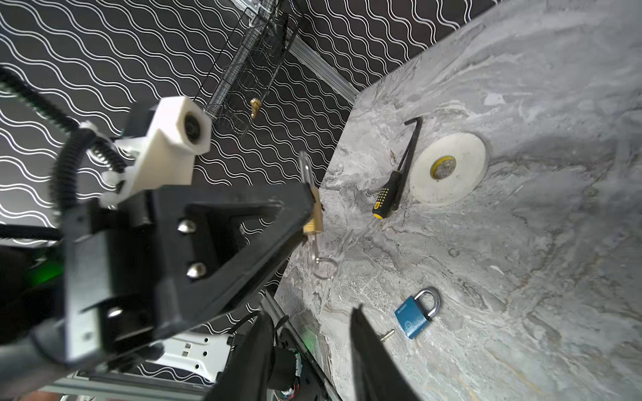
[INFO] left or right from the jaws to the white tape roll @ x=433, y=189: right
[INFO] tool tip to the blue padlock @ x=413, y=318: 10.2 inches
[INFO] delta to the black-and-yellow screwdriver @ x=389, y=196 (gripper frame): 5.9 inches right, then 4.1 inches down, then 12.1 inches forward
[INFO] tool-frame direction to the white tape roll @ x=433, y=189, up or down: down
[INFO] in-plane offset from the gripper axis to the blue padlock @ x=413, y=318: 5.4 inches right, then 7.0 inches down
